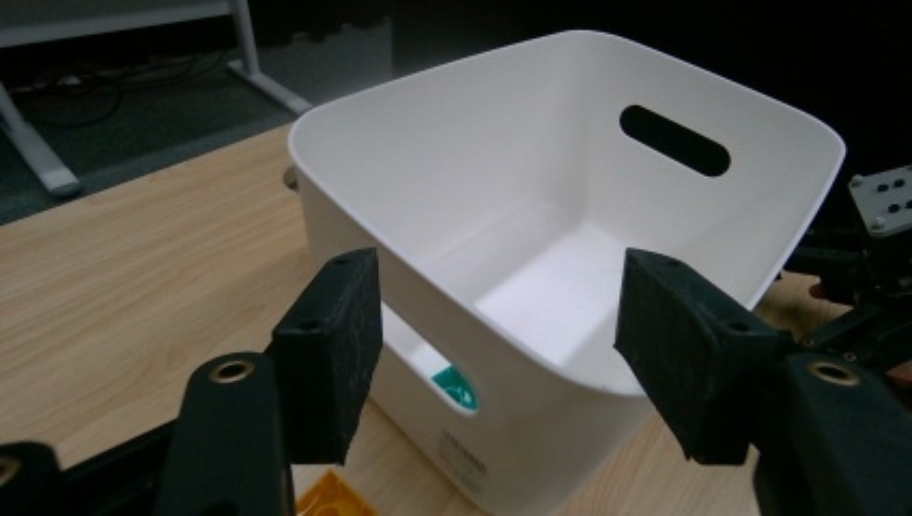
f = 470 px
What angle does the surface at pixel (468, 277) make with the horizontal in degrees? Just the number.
4
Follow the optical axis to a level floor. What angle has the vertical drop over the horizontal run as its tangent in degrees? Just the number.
45
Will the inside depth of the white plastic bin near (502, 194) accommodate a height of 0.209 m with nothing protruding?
no
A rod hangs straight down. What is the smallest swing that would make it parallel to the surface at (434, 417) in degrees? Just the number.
3
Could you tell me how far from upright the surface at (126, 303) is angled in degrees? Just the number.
90
